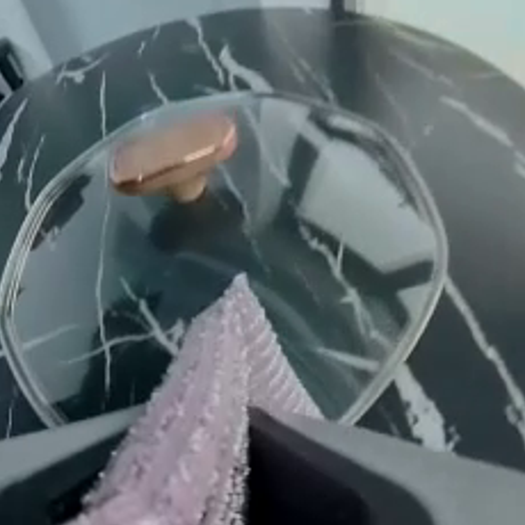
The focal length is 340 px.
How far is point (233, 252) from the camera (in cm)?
21.9
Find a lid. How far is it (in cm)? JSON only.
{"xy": [293, 195], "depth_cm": 23.8}
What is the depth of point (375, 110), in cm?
27.9
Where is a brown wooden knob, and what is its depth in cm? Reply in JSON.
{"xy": [176, 158], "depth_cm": 17.6}
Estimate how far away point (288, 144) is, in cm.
27.3
